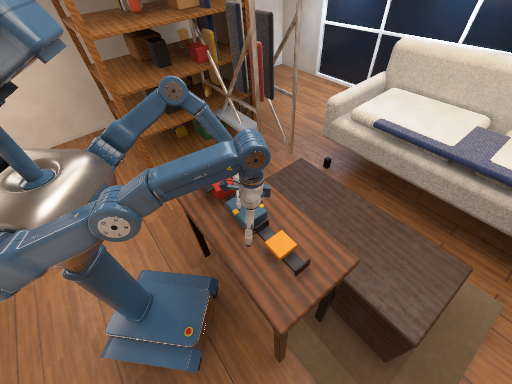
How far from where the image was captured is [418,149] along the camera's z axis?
1768 mm

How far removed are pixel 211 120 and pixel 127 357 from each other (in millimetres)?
1384

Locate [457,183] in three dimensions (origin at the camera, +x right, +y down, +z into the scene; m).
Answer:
(1.346, -0.057, 1.592)

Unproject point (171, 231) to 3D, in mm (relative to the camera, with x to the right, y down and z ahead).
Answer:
(-764, 357, 2155)

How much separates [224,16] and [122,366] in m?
3.192

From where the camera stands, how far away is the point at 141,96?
9.630 feet

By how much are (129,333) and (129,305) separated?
0.234 m

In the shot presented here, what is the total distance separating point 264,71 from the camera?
7.123 feet

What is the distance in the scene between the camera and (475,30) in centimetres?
242.5

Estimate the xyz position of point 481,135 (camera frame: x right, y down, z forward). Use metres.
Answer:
(1.584, -0.397, 1.675)

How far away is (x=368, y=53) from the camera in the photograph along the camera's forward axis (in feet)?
11.030

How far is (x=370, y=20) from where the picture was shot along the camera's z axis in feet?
10.304

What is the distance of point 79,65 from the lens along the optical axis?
9.717 feet

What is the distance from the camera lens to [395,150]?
1.840m

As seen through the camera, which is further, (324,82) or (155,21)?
(324,82)

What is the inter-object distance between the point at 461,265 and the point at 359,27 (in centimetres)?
330.9

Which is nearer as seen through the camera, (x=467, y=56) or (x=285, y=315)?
(x=285, y=315)

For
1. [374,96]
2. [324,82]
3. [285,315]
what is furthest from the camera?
[324,82]

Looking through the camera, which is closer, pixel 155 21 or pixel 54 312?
pixel 54 312

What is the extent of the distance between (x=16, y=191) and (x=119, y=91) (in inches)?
69.63

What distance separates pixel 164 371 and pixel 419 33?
407.9cm

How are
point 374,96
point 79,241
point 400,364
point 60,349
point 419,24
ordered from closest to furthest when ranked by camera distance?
point 79,241, point 400,364, point 60,349, point 374,96, point 419,24

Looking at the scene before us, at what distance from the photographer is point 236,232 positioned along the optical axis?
3.658ft
